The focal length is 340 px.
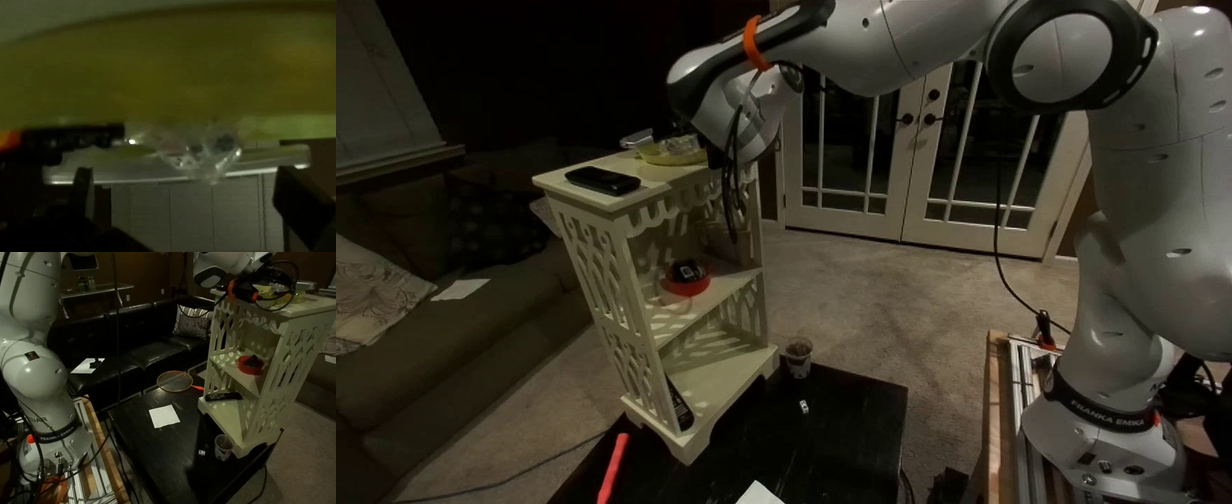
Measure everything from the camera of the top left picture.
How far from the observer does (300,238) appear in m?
0.14

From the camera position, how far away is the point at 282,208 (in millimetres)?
160

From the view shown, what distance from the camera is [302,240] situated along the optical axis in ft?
0.47

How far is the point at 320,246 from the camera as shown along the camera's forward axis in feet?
0.31

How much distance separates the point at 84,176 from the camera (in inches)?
5.55
